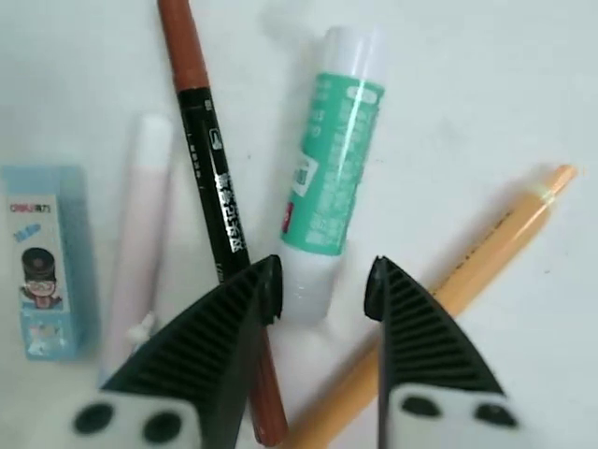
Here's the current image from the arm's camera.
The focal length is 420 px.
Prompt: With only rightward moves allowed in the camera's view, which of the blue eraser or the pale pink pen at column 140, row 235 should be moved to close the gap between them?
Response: the blue eraser

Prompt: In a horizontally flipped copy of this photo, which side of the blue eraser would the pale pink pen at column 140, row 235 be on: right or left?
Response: left

